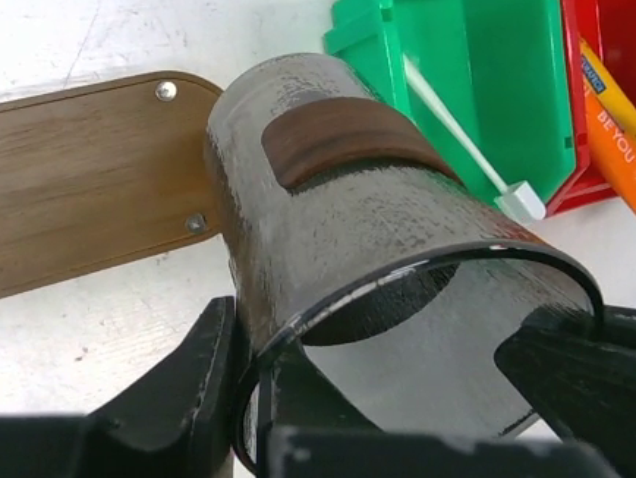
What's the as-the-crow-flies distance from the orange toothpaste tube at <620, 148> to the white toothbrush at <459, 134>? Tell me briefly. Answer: ~12.0 cm
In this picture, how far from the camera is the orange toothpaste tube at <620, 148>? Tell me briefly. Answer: I'd estimate 41.1 cm.
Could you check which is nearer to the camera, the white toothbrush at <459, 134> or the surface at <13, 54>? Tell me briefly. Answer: The closer one is the surface at <13, 54>.
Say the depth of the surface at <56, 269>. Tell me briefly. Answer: Approximately 30.9 cm.
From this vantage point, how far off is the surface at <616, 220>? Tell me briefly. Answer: About 49.2 cm from the camera.
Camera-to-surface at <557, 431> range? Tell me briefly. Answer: Around 13.7 cm.
